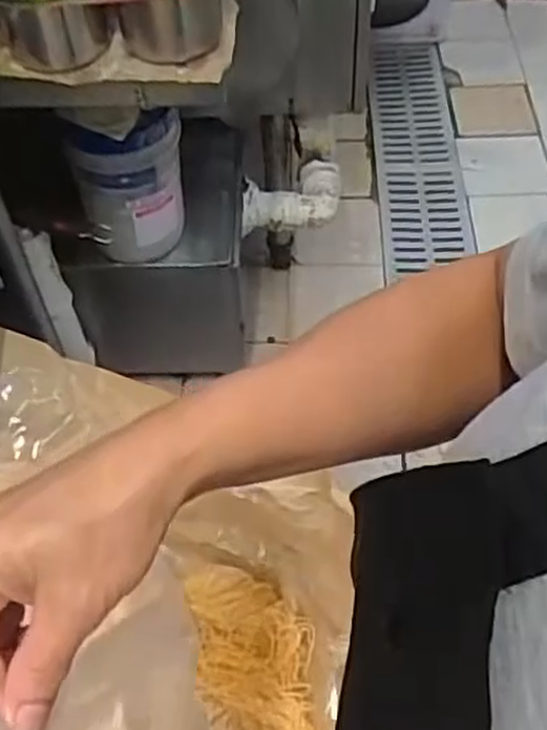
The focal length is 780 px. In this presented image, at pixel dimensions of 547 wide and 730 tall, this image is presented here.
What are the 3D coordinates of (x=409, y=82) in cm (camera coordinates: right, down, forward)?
(36.2, -75.0, 205.0)

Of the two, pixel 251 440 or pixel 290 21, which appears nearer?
pixel 251 440

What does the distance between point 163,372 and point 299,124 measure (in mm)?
504

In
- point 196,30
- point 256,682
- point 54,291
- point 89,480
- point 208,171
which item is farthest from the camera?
point 208,171

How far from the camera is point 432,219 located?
1.720 meters

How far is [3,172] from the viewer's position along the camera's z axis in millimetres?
974

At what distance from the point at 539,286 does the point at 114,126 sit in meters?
0.767

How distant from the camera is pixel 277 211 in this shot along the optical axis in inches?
50.93

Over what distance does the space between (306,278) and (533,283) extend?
52.58 inches

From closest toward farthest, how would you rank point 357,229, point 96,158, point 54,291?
point 96,158 → point 54,291 → point 357,229

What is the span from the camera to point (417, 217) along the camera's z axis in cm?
172.9

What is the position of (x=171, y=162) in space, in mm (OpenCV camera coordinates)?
(-141, -281, 1066)

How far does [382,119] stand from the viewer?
192.5 cm

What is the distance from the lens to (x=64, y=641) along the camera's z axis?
0.295 meters

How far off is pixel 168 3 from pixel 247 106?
60.2cm

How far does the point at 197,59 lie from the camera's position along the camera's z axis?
2.485 ft

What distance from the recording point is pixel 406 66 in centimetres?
205.4

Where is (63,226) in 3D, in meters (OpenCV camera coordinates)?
(-0.286, -0.189, 1.043)

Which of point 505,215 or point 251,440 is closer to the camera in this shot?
point 251,440

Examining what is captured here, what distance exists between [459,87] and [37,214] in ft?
3.946

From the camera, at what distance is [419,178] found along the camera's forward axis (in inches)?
68.88

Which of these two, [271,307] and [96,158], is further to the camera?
[271,307]

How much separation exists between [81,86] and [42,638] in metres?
0.612
